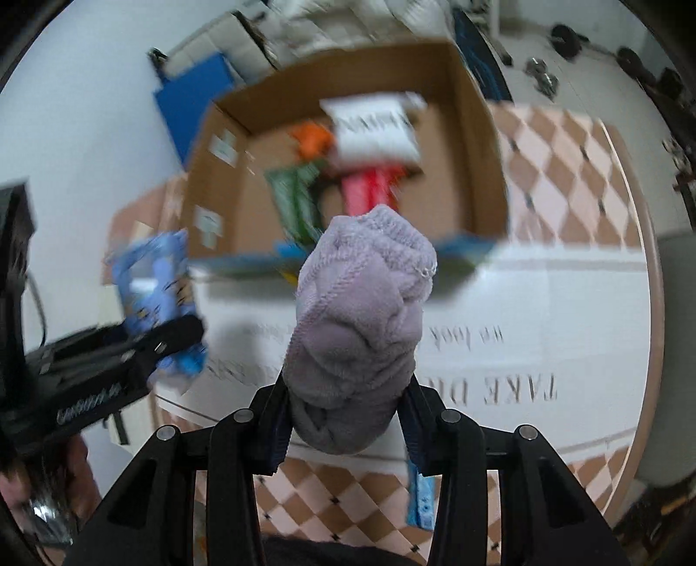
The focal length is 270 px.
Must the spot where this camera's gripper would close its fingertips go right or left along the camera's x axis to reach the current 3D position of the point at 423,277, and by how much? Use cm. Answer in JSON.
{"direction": "right", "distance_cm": 2.2}

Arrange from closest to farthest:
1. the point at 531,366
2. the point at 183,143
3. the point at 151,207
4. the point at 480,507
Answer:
the point at 480,507
the point at 531,366
the point at 151,207
the point at 183,143

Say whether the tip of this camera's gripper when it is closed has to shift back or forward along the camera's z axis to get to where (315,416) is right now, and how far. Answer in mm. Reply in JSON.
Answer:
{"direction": "back", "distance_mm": 37}

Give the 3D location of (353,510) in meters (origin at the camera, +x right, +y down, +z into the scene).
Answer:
(0.010, 0.280, 0.266)

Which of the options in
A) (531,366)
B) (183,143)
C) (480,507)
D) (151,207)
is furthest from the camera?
(183,143)

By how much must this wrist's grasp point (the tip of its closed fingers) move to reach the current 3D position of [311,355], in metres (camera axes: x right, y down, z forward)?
(-0.011, -0.019, -0.052)

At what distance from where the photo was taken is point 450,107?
259 millimetres

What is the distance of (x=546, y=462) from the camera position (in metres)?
0.048

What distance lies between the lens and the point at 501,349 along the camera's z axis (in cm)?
23.6

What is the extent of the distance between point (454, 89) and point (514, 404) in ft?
1.232

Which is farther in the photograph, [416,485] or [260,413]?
[416,485]

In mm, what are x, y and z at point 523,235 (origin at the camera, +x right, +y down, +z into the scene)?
(188, -64, 235)

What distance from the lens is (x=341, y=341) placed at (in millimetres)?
73

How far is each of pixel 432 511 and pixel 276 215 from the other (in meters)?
0.416

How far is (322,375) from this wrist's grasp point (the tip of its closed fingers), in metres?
0.052

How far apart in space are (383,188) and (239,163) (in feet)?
0.773

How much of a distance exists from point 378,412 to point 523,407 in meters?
0.232

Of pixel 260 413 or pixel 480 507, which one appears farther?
pixel 260 413

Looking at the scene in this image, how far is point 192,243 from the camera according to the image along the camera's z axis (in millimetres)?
278

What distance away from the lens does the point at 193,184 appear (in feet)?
0.889

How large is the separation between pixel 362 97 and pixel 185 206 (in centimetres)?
26.9

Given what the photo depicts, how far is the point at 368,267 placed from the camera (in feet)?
0.239

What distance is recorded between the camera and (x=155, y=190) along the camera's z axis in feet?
1.458

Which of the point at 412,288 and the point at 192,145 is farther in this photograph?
the point at 192,145

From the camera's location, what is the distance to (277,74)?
24.9 centimetres

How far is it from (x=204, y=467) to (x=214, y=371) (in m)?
0.325

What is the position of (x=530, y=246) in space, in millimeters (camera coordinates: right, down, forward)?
(195, -52, 232)
